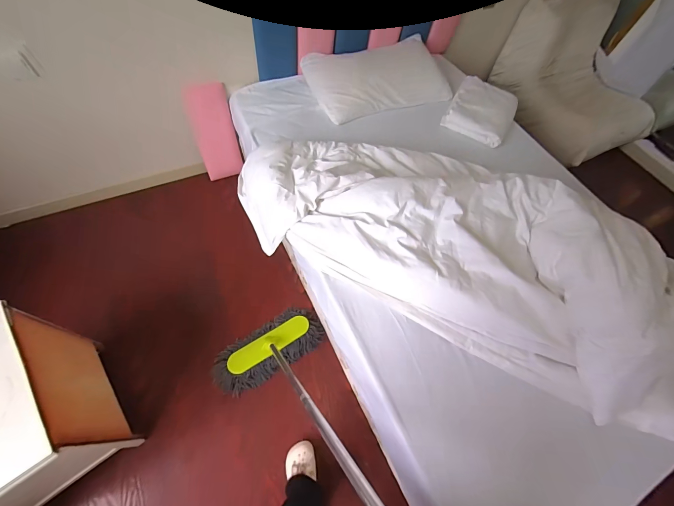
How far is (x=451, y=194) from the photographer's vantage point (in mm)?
947

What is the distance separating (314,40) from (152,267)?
4.881 feet

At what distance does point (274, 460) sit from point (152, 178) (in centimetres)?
158.7

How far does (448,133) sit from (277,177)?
85.4 cm

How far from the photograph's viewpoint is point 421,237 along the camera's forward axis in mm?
914

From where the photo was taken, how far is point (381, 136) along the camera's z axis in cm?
139.6

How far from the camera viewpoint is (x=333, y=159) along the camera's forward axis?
3.734 feet

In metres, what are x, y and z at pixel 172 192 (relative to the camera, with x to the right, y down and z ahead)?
(-0.972, -0.358, 1.772)

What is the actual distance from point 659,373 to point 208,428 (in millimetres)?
1418

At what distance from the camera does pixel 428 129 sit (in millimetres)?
1412

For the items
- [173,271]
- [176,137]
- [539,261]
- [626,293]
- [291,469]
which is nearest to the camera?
[626,293]

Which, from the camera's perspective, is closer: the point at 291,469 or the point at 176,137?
the point at 291,469

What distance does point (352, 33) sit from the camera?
1.39 metres

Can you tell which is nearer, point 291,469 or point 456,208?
point 456,208

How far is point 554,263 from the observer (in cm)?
87.4

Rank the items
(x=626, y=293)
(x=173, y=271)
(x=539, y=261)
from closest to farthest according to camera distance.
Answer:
(x=626, y=293), (x=539, y=261), (x=173, y=271)

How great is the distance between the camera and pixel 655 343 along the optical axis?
728 millimetres

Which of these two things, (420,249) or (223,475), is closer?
(420,249)

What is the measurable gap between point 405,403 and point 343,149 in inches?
35.46

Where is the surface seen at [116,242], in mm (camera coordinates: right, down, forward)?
(-1277, -62, 1737)

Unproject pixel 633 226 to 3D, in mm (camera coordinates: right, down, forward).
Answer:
(871, -78, 879)

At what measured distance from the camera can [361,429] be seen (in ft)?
3.79

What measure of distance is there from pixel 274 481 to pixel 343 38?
6.111ft
